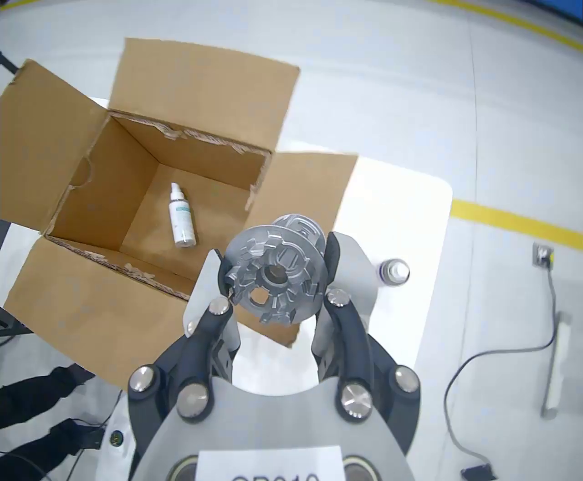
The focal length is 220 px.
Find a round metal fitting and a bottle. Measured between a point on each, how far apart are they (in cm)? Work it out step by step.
Round metal fitting: at (142, 378), depth: about 6.7 cm
Bottle: at (183, 229), depth: about 42.0 cm
Difference across the image: about 15.7 cm
Depth difference = 42.0 - 6.7 = 35.3 cm
Distance = sqrt(difference across the image^2 + depth difference^2) = sqrt(15.7^2 + 35.3^2) = 38.6 cm
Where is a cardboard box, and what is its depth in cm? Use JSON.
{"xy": [104, 286], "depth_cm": 28.3}
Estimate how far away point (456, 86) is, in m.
1.214
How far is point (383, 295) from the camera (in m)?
0.416
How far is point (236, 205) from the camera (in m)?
0.461
